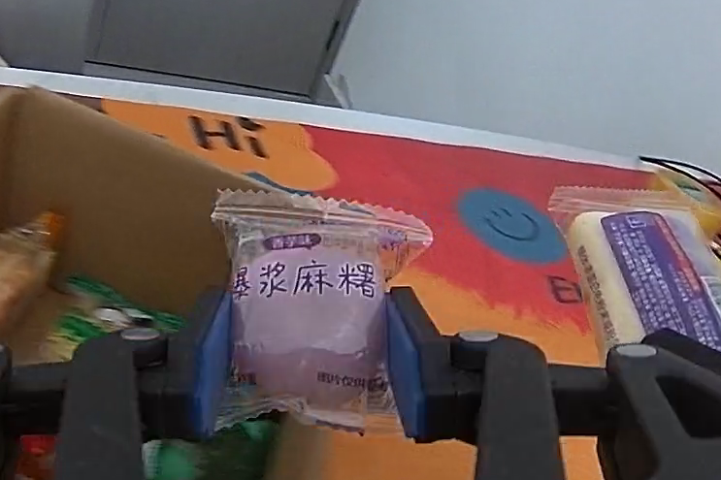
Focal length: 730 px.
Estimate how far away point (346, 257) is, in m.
0.137
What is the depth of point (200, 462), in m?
0.226
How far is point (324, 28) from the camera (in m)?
2.191
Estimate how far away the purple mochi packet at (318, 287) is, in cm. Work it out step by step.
Actual size ≈ 4.4 cm
Endpoints: (311, 422), (323, 198)
Apparent size = √((323 − 311)² + (422 − 198)²) = 224 px
Distance from the camera = focal length × actual size ÷ apparent size = 730 × 4.4 ÷ 224 = 14.3 cm
